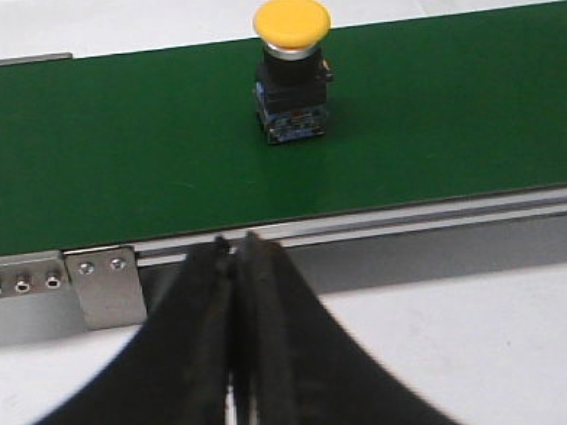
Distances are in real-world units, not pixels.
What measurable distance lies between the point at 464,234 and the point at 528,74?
102 mm

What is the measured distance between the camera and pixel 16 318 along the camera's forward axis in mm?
400

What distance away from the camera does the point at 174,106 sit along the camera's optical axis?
0.408 meters

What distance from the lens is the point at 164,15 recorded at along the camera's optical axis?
57.6 cm

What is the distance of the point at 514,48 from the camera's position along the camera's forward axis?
0.442 m

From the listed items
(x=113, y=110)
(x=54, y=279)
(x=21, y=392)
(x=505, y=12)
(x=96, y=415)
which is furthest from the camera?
(x=505, y=12)

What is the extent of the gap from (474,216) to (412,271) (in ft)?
0.199

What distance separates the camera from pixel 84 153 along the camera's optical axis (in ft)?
1.261

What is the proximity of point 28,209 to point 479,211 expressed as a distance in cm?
23.0

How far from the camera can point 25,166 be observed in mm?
377

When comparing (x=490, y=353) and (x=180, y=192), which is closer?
(x=180, y=192)

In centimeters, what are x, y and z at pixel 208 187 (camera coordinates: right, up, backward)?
(-3.9, 1.3, -37.0)

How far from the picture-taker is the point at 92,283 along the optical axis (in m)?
0.362

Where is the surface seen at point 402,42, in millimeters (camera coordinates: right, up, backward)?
(75, 107, -446)

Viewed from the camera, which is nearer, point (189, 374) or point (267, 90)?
point (189, 374)

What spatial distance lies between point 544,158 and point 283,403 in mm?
340

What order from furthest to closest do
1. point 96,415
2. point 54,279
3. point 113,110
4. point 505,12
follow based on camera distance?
1. point 505,12
2. point 113,110
3. point 54,279
4. point 96,415

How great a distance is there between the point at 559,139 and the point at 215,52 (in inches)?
8.07

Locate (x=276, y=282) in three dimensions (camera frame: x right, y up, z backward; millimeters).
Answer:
(-1, -10, -103)

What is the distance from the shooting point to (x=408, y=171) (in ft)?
1.239

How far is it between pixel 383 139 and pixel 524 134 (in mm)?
76

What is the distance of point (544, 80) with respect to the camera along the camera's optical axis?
42.3cm
